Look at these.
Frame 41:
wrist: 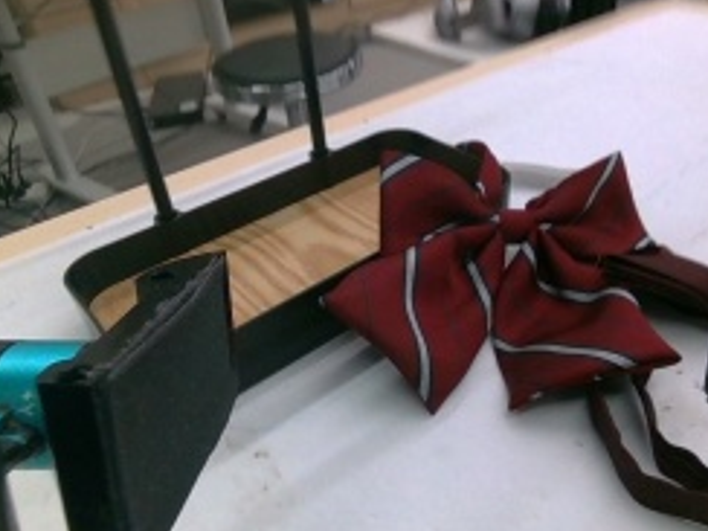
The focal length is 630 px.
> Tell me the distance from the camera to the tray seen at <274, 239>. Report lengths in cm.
32.5 centimetres
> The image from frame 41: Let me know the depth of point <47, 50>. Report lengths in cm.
164.7 centimetres
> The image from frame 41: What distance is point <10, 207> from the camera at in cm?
179.2 centimetres
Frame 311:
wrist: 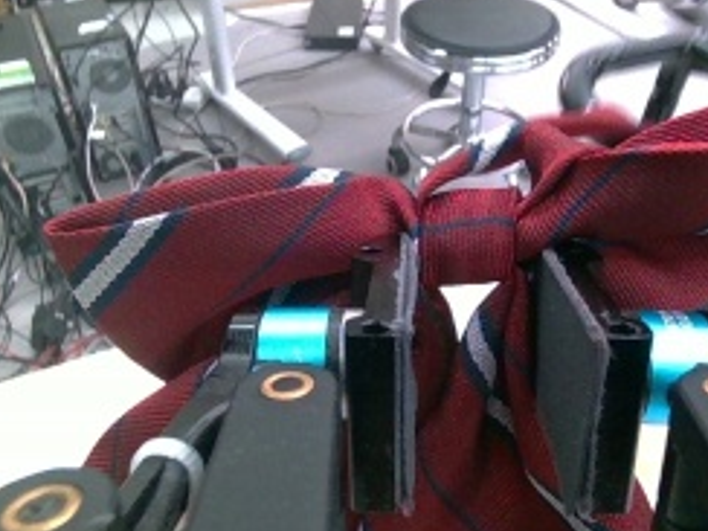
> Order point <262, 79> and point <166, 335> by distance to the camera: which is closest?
point <166, 335>
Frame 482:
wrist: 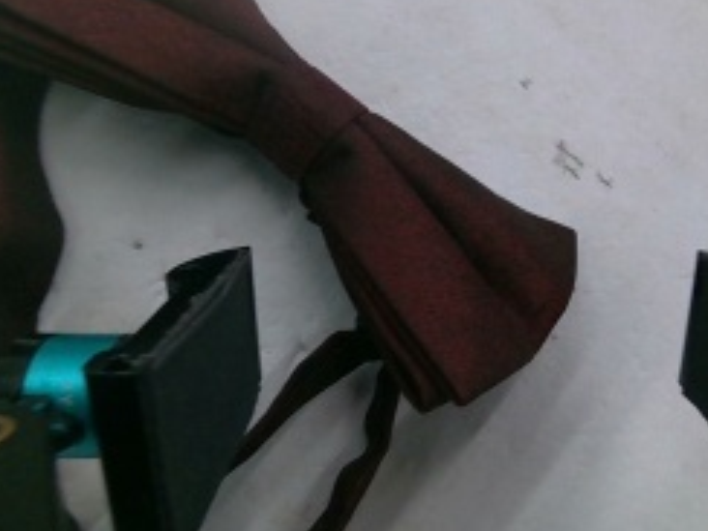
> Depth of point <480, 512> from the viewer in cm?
12.4 centimetres
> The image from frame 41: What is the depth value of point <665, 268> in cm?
24.5 centimetres
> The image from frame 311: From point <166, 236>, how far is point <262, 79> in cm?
195.9 centimetres
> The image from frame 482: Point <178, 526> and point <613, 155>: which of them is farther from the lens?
point <613, 155>
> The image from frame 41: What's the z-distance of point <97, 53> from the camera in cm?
174.9 centimetres
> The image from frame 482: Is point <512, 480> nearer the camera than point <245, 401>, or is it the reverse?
point <245, 401>
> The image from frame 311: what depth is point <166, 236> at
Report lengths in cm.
9.4 centimetres
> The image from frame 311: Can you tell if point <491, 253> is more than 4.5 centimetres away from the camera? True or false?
true
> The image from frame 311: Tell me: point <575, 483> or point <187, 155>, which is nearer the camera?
point <575, 483>
